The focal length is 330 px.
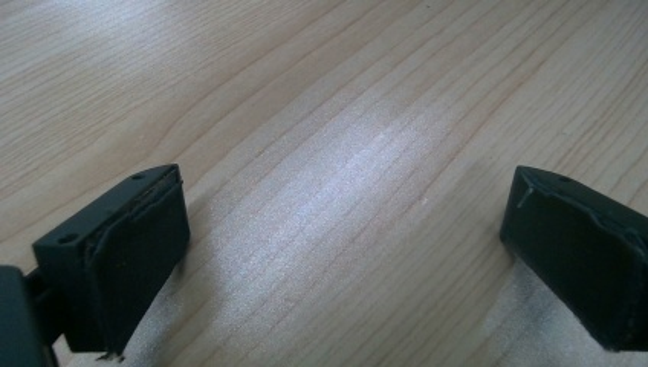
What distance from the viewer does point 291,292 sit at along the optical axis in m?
0.093

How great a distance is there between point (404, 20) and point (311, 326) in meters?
0.118

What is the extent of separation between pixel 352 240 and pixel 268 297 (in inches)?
1.14

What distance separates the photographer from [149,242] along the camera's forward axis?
0.071 meters

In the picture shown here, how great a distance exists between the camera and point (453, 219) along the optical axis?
102mm

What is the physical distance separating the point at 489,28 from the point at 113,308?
15.4 cm

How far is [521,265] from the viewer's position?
3.84 inches

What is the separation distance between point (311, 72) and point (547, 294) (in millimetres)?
104

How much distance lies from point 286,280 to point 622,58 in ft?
0.496

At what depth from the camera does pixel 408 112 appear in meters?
0.117

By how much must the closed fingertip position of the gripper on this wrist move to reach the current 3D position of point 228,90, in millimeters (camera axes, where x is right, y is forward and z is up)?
(-44, 7, 35)

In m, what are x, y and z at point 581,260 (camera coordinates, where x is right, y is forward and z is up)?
(0.049, 0.063, -0.015)

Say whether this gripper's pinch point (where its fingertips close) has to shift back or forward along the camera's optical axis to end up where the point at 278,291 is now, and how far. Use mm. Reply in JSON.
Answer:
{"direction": "back", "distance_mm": 18}

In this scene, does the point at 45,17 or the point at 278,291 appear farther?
the point at 45,17

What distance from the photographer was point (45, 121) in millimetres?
112

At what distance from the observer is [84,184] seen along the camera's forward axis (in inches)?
4.10

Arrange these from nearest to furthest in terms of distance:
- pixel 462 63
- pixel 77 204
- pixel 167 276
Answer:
1. pixel 167 276
2. pixel 77 204
3. pixel 462 63

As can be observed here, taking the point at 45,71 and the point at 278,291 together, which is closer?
the point at 278,291

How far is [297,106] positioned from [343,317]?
0.070 meters

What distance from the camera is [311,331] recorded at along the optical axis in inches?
3.52

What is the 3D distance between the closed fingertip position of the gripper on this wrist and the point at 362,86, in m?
0.038

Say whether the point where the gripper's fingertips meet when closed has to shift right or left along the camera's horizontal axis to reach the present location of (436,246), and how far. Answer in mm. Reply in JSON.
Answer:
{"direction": "right", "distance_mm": 24}

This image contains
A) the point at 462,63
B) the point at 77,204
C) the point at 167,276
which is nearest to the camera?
the point at 167,276

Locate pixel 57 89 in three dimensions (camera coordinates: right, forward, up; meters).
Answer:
(-0.095, 0.117, 0.034)

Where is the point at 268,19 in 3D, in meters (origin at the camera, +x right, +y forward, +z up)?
(-0.022, 0.132, 0.066)

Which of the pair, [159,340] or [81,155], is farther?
[81,155]

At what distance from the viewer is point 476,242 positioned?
10.0 cm
